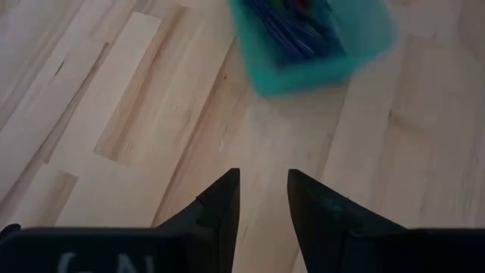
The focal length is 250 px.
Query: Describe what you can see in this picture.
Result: A dark gripper points over a wooden surface made of light and darker strips. Near the top is a teal container holding some dark blue items and something with a bit of red and green, all rather blurry.
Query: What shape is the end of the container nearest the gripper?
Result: Roughly rectangular with rounded corners
Query: What about the tray at <311, 42>, within 40 centimetres of the jaw tips? Return a boolean.
Result: True
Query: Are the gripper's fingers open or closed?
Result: The gripper is open, with a gap between its two fingers.
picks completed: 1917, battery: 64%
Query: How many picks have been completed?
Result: 1917 picks have been completed.
